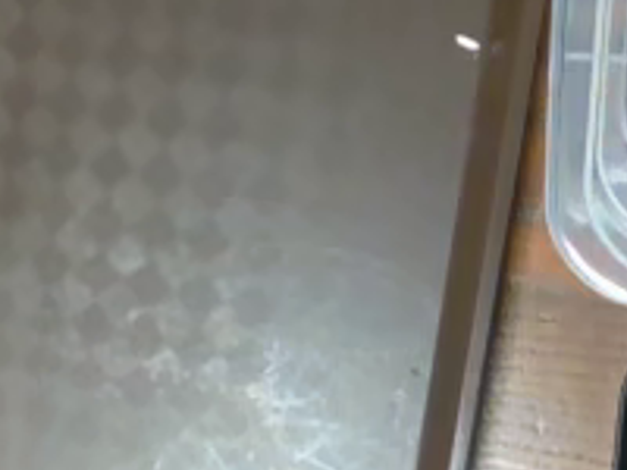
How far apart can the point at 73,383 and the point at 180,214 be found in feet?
0.231

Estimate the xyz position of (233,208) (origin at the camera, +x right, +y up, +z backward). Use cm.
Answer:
(-2.5, 0.8, -31.0)

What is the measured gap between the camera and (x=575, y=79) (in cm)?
27.3

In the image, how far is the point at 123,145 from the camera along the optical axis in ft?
1.038

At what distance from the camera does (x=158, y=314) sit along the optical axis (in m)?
0.323

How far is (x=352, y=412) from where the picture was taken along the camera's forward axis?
1.022 ft

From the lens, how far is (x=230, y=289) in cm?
31.5

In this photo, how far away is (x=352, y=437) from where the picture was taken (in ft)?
1.026

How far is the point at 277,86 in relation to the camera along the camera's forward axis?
300 millimetres

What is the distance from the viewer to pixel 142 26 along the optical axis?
1.009 feet

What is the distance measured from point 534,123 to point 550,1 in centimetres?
3.3

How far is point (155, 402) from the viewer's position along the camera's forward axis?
1.080ft

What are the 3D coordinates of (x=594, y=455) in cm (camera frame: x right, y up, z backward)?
(7.7, -6.1, -29.4)

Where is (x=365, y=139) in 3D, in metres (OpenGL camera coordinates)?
(0.014, 0.028, -0.296)

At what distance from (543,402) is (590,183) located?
0.064m

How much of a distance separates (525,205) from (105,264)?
132 millimetres

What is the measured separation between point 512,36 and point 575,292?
7.3cm
